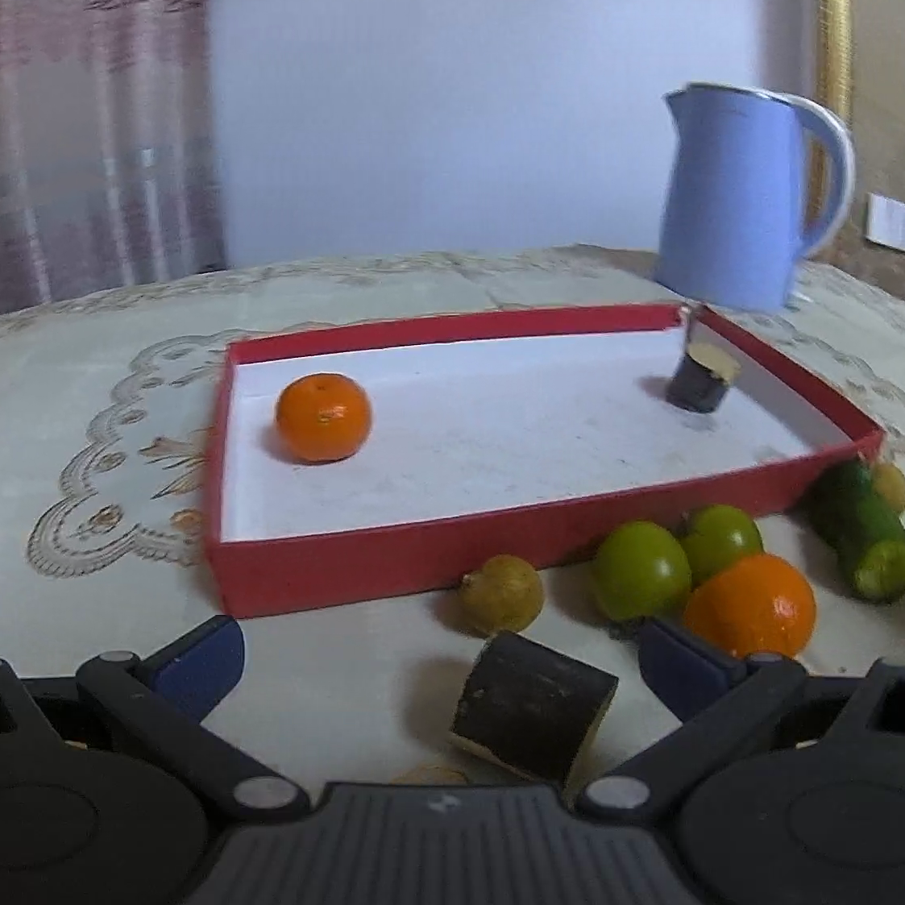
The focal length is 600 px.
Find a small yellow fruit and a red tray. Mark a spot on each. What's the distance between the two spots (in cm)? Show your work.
Small yellow fruit: at (502, 607), depth: about 17.9 cm
Red tray: at (379, 561), depth: about 18.9 cm
Difference across the image: about 4.0 cm
Depth difference = 18.9 - 17.9 = 1.0 cm
Distance = sqrt(difference across the image^2 + depth difference^2) = sqrt(4.0^2 + 1.0^2) = 4.1 cm
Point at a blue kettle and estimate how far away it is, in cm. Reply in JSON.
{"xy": [742, 198], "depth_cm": 48.2}
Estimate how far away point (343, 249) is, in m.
1.21
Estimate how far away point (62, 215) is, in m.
0.79
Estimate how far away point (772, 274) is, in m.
0.52
